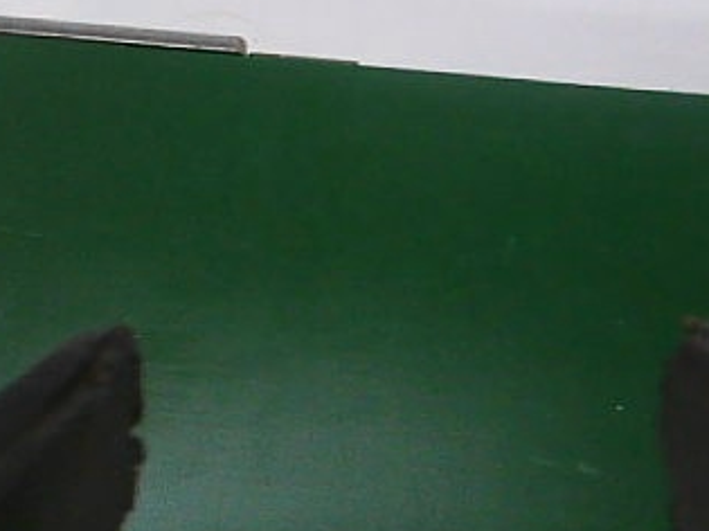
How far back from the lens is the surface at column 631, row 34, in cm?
40.1 cm
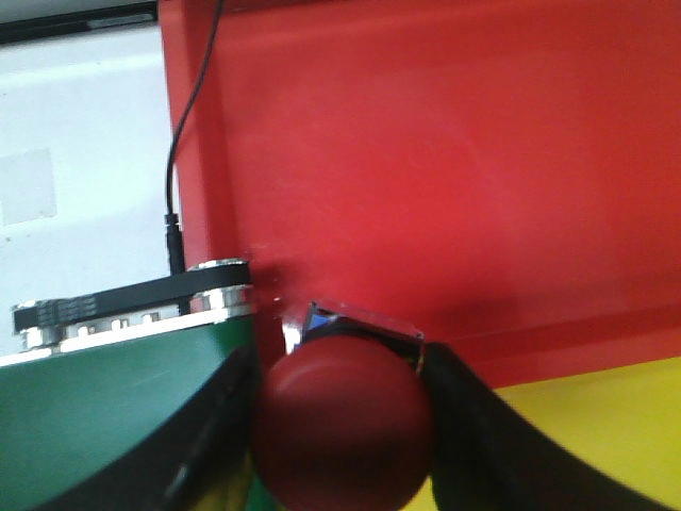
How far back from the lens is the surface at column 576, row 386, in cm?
28.8 cm
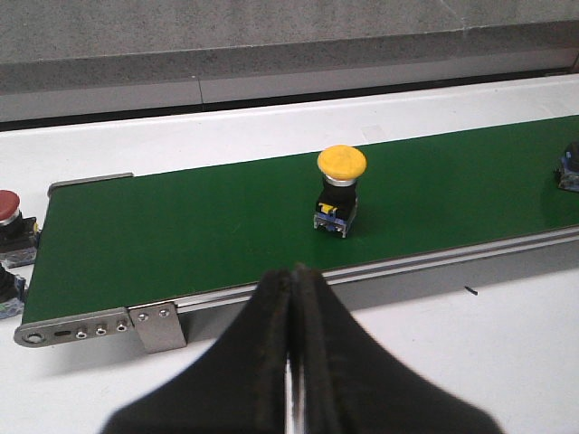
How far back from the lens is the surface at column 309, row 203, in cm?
41.3 cm
